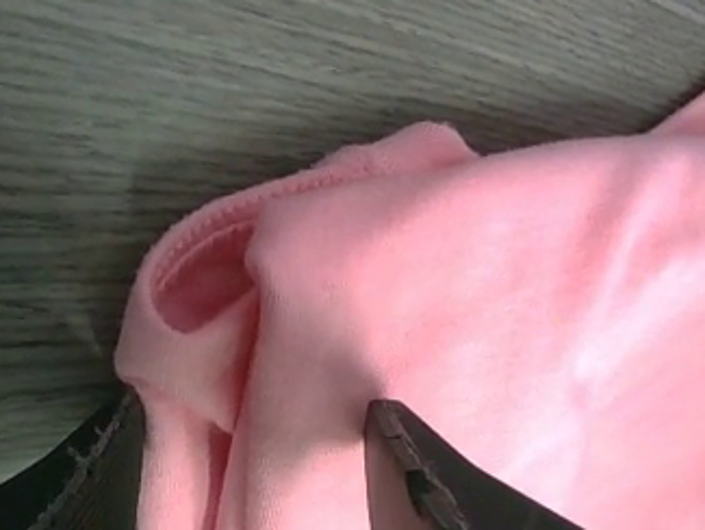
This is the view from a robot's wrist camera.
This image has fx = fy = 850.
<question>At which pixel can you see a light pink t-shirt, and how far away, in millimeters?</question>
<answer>(536, 320), 171 mm</answer>
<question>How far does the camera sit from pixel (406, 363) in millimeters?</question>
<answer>151 mm</answer>
